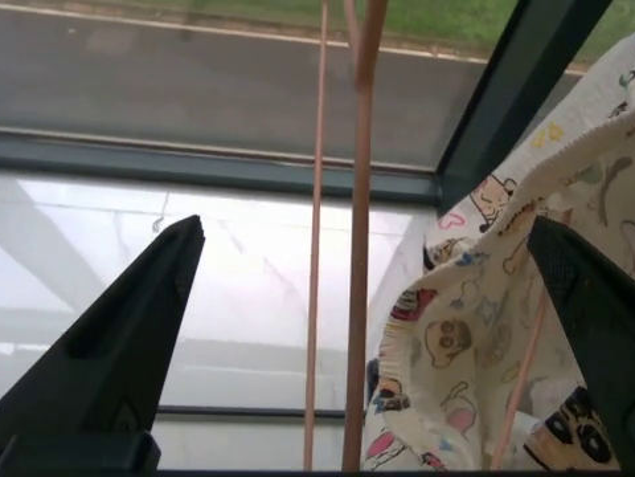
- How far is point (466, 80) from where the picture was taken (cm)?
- 100.4 cm
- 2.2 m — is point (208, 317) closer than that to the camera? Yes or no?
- yes
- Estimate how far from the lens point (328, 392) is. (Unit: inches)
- 41.3 in
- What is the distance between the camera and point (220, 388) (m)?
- 1.031 m
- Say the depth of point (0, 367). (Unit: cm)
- 99.3 cm
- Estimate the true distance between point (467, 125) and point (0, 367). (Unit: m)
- 1.256 m
